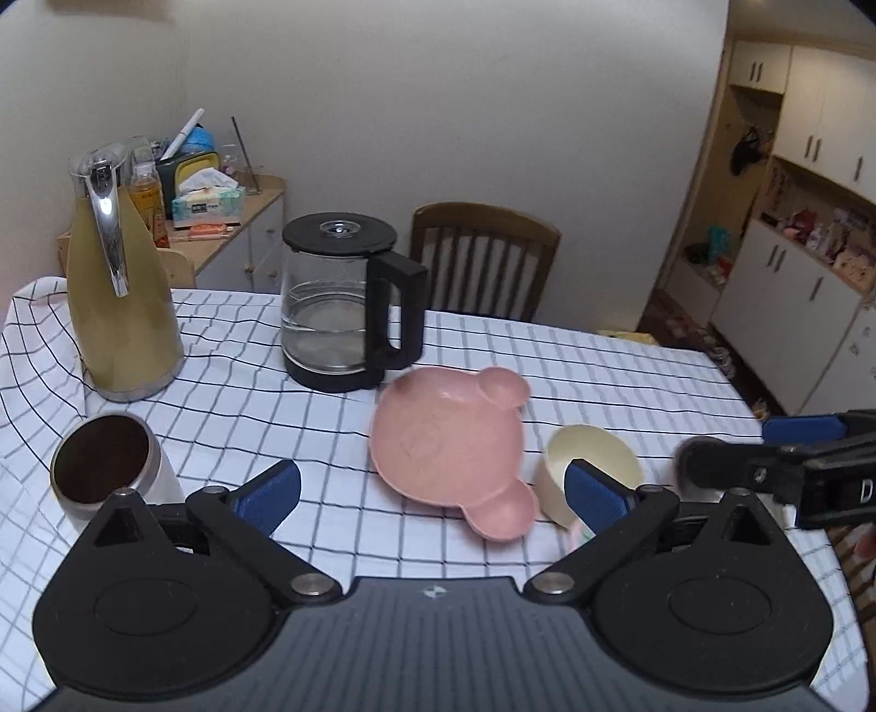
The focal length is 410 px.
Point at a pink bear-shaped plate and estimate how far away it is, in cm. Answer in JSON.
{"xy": [445, 443], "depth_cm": 43.8}
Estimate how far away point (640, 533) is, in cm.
7.3
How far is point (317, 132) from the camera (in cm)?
99.0
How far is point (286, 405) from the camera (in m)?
0.443
